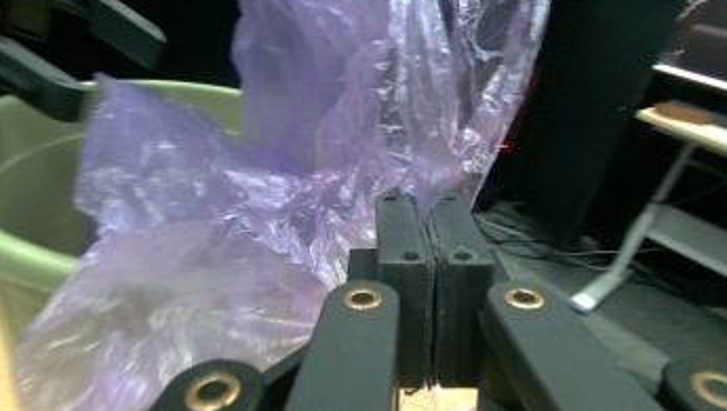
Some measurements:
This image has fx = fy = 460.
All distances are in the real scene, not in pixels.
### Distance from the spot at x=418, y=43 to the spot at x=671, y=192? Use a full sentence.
The distance from the spot at x=671, y=192 to the spot at x=418, y=43 is 1.959 m.

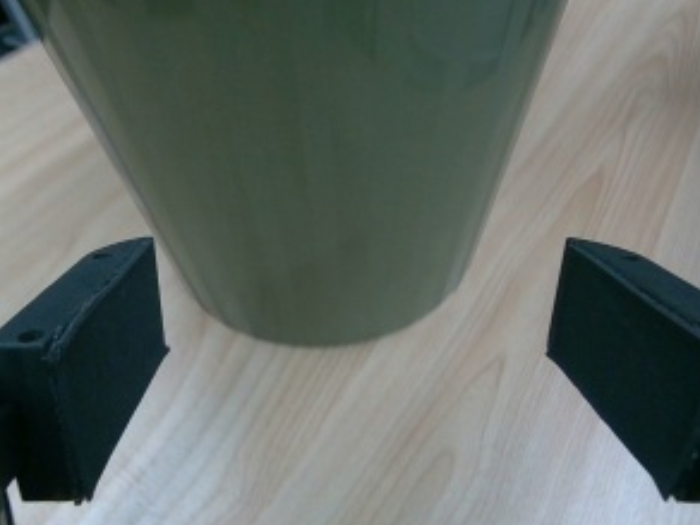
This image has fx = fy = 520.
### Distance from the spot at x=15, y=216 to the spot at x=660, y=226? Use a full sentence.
The distance from the spot at x=660, y=226 to the spot at x=15, y=216 is 0.361 m.

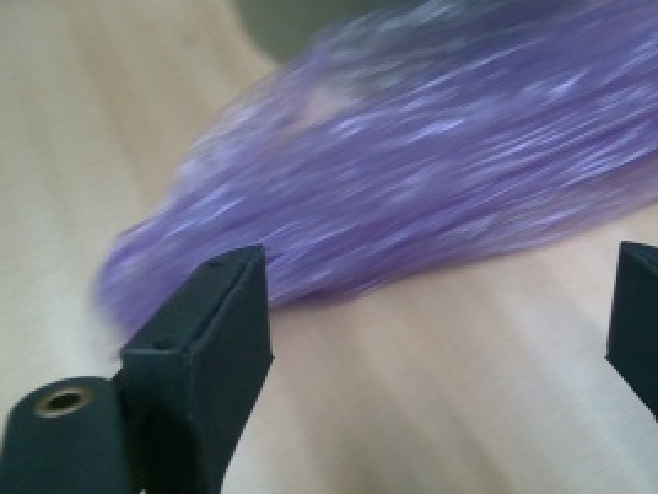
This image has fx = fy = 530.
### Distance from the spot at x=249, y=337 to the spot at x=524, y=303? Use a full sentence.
The distance from the spot at x=524, y=303 to the spot at x=249, y=337 is 0.093 m.

